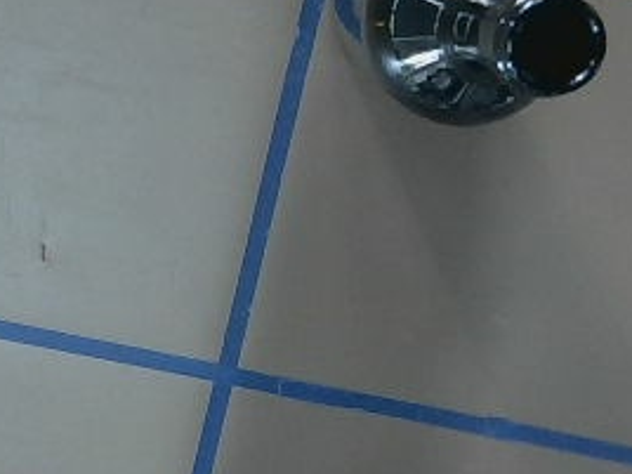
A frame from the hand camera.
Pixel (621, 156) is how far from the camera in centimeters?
About 55.3 cm
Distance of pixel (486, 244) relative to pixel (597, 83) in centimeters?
About 9.6 cm
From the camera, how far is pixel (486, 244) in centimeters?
About 55.8 cm
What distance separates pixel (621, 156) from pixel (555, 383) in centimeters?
About 12.2 cm
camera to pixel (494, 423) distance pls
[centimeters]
About 58.4 cm
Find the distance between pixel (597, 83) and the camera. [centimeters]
About 54.1 cm
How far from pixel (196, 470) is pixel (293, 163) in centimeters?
About 17.0 cm
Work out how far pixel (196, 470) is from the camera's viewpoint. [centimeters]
About 57.7 cm
